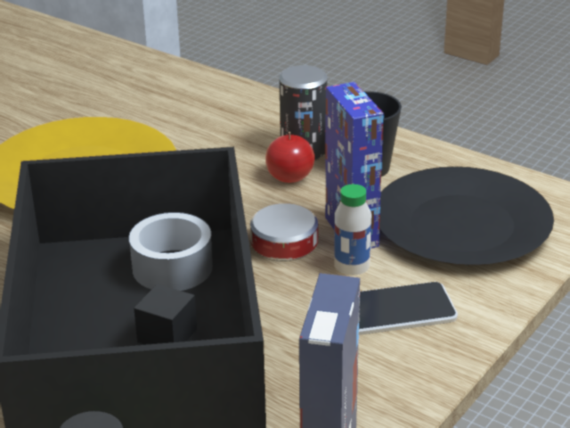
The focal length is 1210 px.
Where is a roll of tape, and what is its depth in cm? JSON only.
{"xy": [171, 238], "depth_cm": 150.4}
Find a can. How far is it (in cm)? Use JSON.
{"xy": [304, 105], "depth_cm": 164.0}
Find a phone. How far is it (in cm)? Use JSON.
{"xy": [404, 308], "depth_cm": 140.0}
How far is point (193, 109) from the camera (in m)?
1.83
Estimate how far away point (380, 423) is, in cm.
125.2
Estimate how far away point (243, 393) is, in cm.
121.2
